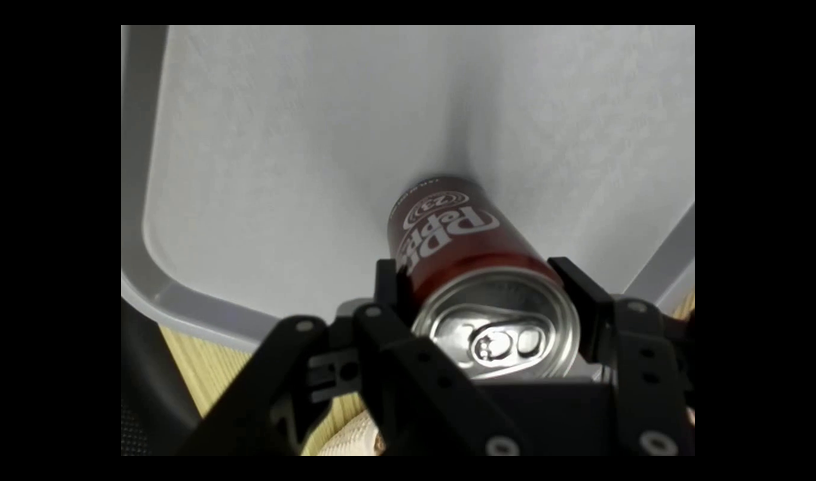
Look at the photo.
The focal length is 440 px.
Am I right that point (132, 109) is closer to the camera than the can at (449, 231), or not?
No.
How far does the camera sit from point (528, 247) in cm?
Approximately 14.7 cm.
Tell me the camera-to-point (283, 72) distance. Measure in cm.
Approximately 19.9 cm.
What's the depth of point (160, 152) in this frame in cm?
Approximately 21.8 cm.
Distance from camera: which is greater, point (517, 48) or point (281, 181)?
Point (281, 181).
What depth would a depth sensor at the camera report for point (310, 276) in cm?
Approximately 25.2 cm.
